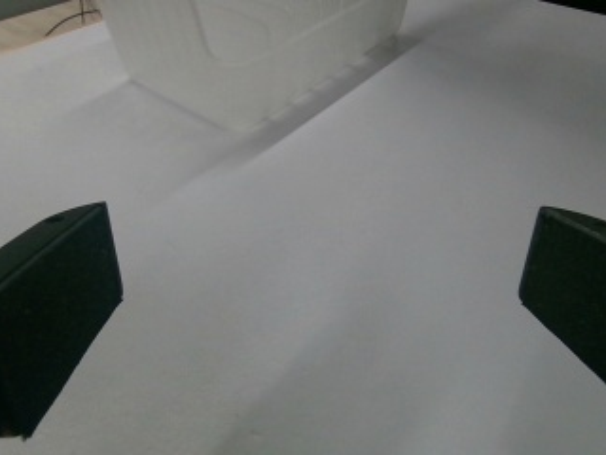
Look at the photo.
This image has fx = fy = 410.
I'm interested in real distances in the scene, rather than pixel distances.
1. Pixel (500, 139) from pixel (209, 61), distance? No need to be exact. Don't use digits.
one hundred eighty-nine millimetres
2. How far is pixel (67, 21) to pixel (470, 124)? No need to be exact. Don't use digits.
two thousand one hundred fifty-eight millimetres
3. Does the gap between the lens and pixel (347, 328) exceed 400 millimetres? (yes/no)
no
4. How far from the camera would you say pixel (470, 124) is? No need to be exact. Don't use digits.
two hundred eighty-one millimetres
5. What's the range from the camera to pixel (599, 416)? No need to be exact. Don't use digits.
one hundred fifty-two millimetres
6. what depth is pixel (67, 21) at
No need to be exact. Don't use digits.
one thousand eight hundred forty-seven millimetres
7. How far away does pixel (351, 351) sit from the point where this was shot? No need to be exact. Don't use digits.
one hundred sixty-seven millimetres
8. Quick one: depth of pixel (209, 61)? No need to be exact. Don't use digits.
two hundred thirty millimetres
